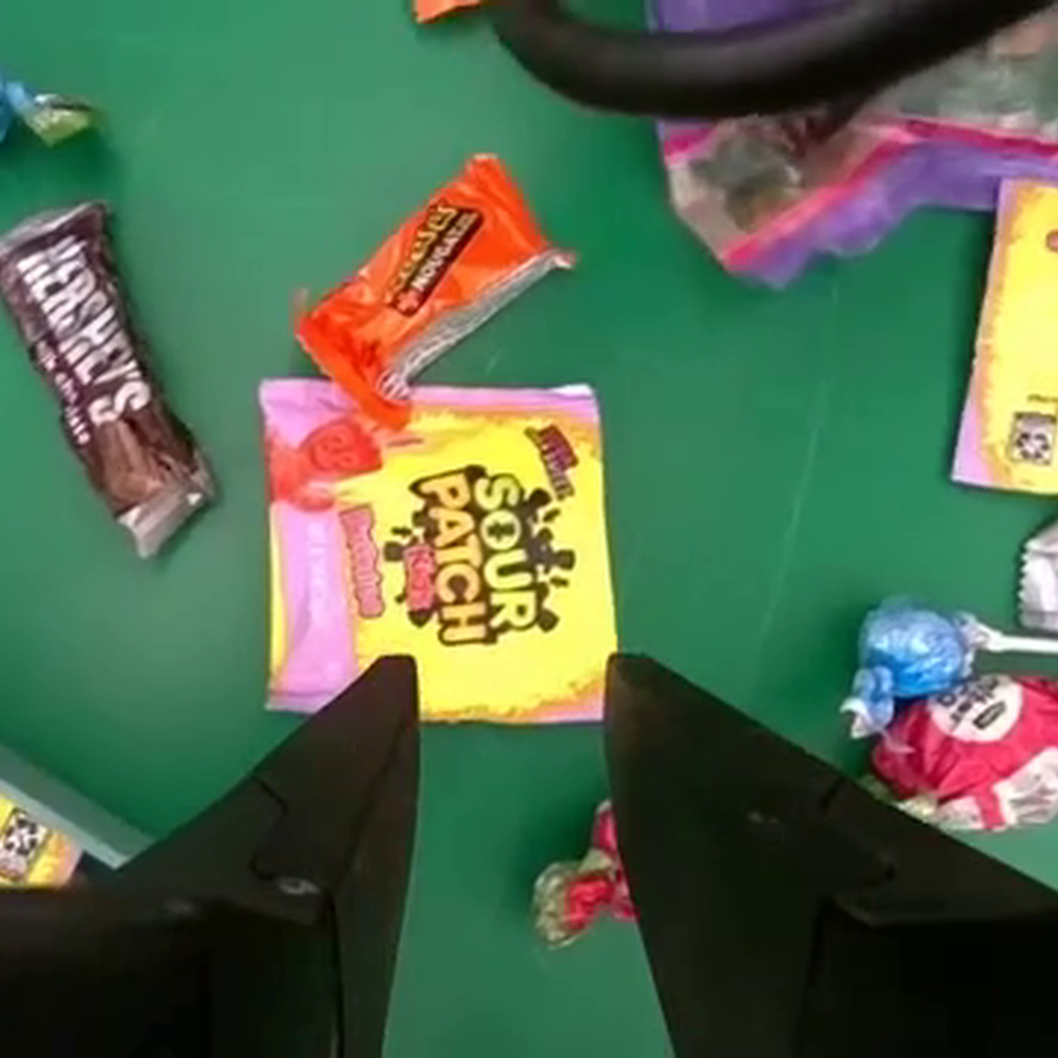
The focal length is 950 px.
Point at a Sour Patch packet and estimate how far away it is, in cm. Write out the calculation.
Pixel: (436, 518)
Endpoints: (271, 551), (606, 551)
Size in the image = 606 - 271 = 335 px
True size ≈ 7.5 cm
Depth = focal length · true size / size in the image = 950 · 7.5 / 335 = 21.3 cm
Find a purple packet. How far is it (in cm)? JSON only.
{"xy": [797, 186], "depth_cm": 23.2}
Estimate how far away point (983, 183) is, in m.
0.24
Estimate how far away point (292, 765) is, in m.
0.08
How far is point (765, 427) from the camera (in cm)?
23.3
